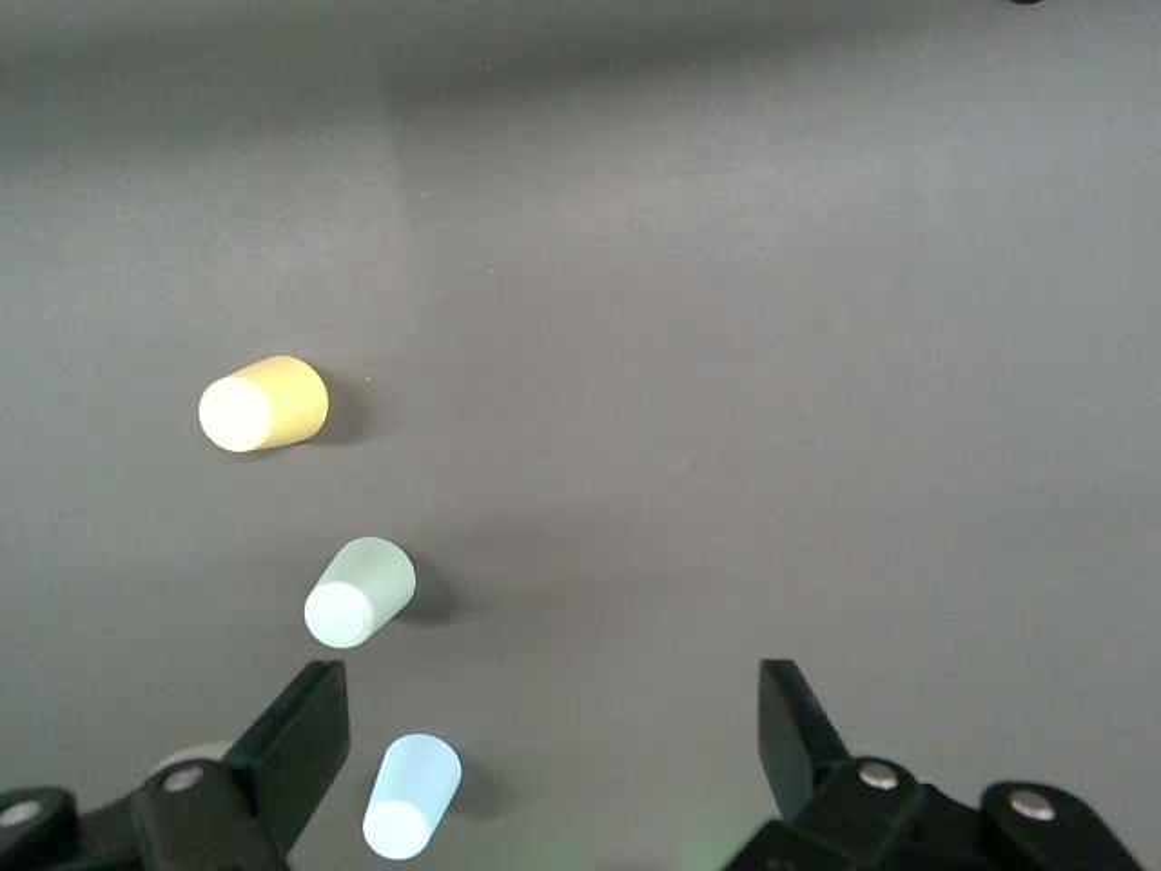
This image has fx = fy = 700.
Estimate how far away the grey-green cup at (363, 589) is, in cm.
58.7
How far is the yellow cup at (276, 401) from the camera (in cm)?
55.0
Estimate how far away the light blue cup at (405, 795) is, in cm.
61.7
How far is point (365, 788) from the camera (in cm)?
67.9
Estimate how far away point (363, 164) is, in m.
0.564
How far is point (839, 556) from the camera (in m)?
0.615
